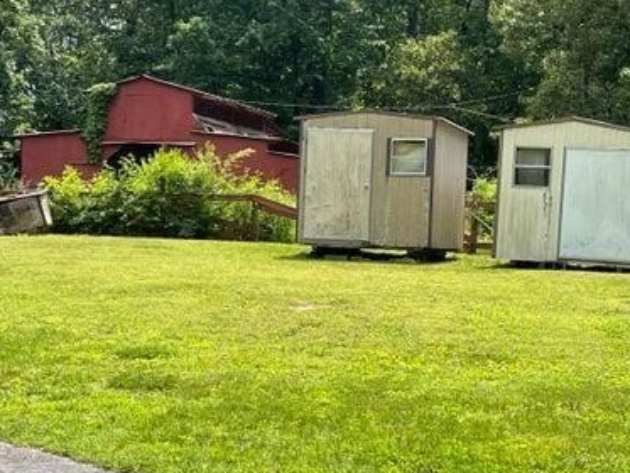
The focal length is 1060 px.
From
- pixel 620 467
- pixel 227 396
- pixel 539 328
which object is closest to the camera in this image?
pixel 620 467

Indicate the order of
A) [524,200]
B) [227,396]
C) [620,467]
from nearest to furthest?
[620,467] → [227,396] → [524,200]

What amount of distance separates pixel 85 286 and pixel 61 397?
17.8ft

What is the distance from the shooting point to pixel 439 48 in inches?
1539

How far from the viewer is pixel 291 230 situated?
21.4 metres

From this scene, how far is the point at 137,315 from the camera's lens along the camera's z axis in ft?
28.5

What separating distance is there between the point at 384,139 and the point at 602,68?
15654 millimetres

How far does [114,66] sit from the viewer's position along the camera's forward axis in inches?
1712

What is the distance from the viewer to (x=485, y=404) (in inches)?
218

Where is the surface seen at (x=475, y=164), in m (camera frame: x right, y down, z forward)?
(5.71, -2.56, 38.15)

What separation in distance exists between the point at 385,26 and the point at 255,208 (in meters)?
22.5

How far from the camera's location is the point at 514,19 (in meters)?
32.8

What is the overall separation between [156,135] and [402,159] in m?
15.0

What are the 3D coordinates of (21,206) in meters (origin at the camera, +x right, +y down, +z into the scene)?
(-5.94, -0.60, 21.33)

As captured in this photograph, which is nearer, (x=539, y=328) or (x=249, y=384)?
(x=249, y=384)

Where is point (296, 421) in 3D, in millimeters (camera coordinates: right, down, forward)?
(-89, 884, 5075)

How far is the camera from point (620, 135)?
15705 mm

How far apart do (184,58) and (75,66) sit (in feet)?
22.6

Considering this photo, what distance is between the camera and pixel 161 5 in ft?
146

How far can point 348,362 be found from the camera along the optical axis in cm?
672

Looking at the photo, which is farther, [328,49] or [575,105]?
[328,49]

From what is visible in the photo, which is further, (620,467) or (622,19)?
(622,19)

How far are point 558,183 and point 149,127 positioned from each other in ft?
56.3
